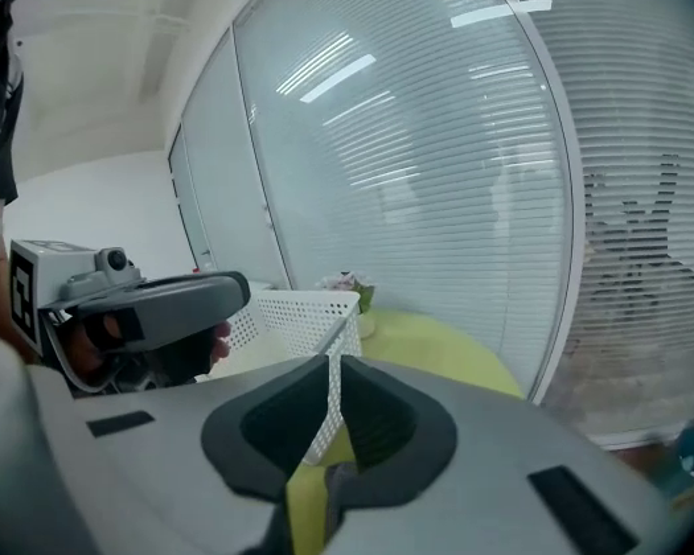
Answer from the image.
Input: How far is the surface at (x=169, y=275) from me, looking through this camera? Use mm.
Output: 1932
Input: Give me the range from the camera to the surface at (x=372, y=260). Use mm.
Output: 697
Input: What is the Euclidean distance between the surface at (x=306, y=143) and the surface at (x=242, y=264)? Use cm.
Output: 93.9
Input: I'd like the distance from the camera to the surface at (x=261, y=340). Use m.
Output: 0.527
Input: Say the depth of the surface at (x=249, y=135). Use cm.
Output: 74.2
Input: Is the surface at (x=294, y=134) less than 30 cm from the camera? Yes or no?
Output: no
